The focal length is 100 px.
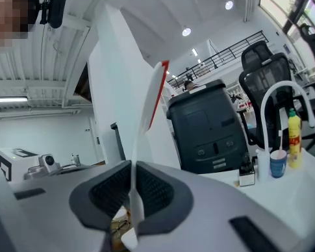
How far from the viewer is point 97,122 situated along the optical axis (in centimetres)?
120.7

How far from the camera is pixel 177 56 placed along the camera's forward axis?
5350mm

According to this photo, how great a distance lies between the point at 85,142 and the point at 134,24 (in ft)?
16.922

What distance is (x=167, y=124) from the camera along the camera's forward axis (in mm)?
642

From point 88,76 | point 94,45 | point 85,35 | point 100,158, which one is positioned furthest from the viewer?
point 100,158

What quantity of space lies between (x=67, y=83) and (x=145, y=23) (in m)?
3.820

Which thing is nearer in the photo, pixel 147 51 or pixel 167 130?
pixel 167 130

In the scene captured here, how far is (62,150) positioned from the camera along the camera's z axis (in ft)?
8.012

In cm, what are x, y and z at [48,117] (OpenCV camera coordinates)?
(-380.5, -18.8, 217.0)

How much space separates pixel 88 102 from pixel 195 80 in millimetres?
5413

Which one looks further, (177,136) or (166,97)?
(166,97)

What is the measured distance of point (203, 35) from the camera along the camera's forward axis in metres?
4.002

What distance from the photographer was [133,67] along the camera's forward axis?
1.649 ft

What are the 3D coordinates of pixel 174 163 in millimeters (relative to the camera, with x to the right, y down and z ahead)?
(105, 225, 590)

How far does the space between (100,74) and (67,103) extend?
2309 millimetres

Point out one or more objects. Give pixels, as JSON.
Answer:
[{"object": "squeegee", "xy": [151, 101]}]

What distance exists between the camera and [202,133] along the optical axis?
2.420 ft

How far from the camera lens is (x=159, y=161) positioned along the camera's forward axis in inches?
18.65
